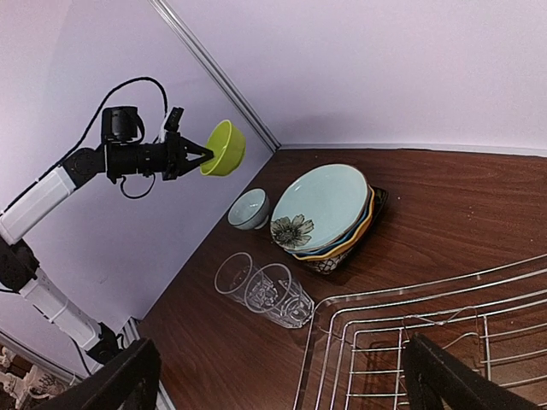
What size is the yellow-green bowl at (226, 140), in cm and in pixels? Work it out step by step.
Actual span: about 9.7 cm
Edges: (218, 175), (232, 124)
Apparent span = sqrt((232 - 218)^2 + (175 - 124)^2) = 53 px
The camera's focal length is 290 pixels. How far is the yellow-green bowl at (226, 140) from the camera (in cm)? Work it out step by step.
Distance from the camera = focal length * actual span / apparent span = 290 * 9.7 / 53 = 53.1 cm
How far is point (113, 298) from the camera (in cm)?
70.4
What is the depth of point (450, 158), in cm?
48.1
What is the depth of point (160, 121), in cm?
74.4
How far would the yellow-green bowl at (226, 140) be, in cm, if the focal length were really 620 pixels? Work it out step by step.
Distance from the camera = focal length * actual span / apparent span = 620 * 9.7 / 53 = 113.5 cm
